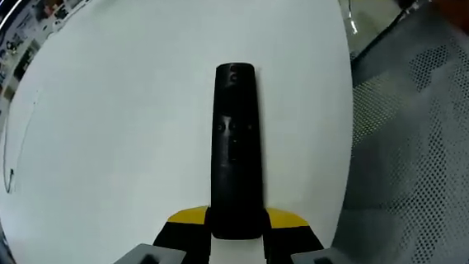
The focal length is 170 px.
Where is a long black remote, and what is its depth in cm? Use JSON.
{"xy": [236, 214], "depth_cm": 10.6}
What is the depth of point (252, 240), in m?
0.12
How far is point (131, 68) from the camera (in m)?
0.19
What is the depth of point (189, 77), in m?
0.18
